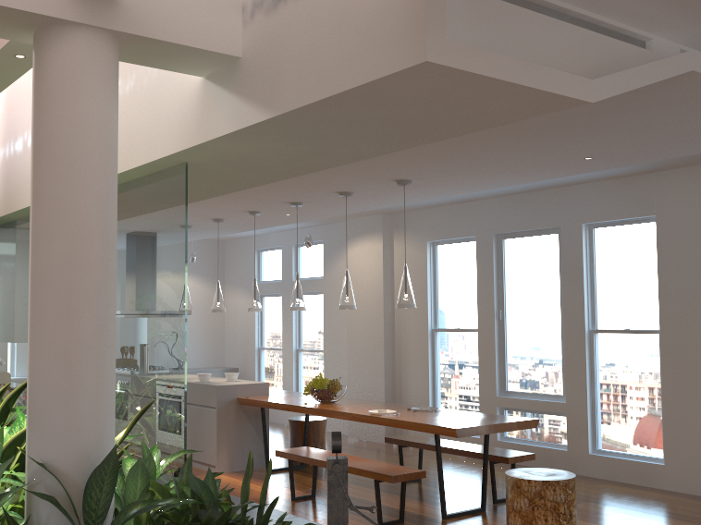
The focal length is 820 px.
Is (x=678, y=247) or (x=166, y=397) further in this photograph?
(x=678, y=247)

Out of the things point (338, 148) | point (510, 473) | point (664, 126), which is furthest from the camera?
point (510, 473)

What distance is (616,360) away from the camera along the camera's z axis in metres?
7.53

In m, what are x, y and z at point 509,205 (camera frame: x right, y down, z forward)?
(1.62, -0.58, 8.46)

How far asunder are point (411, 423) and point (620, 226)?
117 inches

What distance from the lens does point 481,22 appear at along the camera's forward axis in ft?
9.82

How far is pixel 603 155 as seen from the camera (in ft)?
18.1

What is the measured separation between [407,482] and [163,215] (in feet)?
13.0

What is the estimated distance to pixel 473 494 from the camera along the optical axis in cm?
686

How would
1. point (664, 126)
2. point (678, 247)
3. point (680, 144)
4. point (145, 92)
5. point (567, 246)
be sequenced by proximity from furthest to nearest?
point (567, 246), point (678, 247), point (680, 144), point (664, 126), point (145, 92)

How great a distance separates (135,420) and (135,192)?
131 centimetres

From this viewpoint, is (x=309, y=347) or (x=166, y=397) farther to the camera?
(x=309, y=347)

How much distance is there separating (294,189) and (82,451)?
3998 millimetres

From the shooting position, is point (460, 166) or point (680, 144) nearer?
point (680, 144)

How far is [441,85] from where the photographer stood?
9.50 ft

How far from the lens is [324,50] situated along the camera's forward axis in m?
3.05

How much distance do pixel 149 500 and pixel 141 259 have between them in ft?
5.75

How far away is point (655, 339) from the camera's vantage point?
7.25 m

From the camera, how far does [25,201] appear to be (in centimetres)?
578

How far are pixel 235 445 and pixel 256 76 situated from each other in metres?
5.18

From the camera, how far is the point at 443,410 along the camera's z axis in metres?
6.72

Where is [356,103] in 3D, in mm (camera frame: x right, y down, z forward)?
(22, -604, 3108)

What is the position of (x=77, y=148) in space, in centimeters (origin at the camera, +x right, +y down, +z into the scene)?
(-103, -43, 305)
